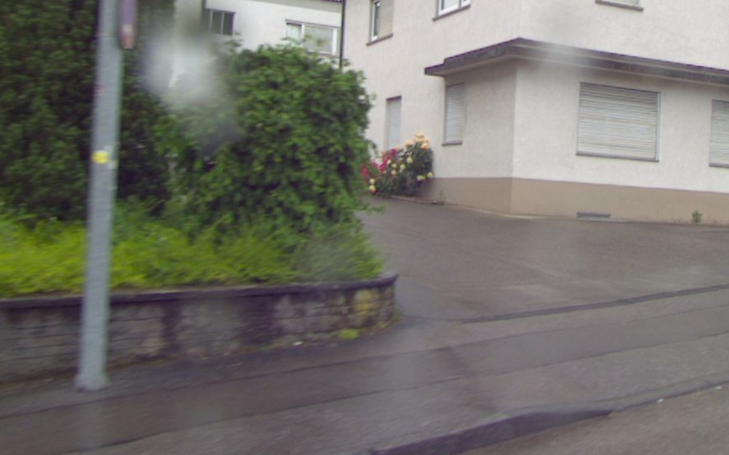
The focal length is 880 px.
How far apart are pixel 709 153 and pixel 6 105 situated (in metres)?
16.1

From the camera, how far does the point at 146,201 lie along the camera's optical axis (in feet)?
27.5

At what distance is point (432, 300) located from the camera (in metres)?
8.45

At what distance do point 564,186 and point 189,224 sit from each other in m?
12.2

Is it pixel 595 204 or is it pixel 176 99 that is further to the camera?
pixel 595 204

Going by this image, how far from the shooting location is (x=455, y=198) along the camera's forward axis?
783 inches

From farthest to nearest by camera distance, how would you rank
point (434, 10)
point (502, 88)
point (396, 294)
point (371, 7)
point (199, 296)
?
point (371, 7), point (434, 10), point (502, 88), point (396, 294), point (199, 296)

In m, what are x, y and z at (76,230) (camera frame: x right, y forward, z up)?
(-2.31, 7.23, -0.02)

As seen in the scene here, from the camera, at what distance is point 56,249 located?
625 centimetres

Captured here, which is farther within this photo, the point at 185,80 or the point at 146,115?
the point at 146,115

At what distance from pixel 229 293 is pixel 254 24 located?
2918 centimetres

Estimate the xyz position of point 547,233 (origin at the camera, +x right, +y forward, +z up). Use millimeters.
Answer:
(3035, 14357, -92)

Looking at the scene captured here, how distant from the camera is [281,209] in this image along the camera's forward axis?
7.28 meters

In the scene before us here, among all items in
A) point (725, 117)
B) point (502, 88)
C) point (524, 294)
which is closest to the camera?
point (524, 294)

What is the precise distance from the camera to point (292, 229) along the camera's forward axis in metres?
7.23

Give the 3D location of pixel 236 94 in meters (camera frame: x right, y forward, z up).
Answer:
(-1.04, 7.13, 1.04)

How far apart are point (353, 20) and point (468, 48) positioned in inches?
298

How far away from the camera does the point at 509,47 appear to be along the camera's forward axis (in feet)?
55.5

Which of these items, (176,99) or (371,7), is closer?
(176,99)

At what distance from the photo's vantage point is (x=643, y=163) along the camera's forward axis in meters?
18.8

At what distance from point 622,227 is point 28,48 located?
11218mm

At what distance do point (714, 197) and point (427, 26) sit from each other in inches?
310

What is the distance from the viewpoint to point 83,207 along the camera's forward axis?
25.9 feet
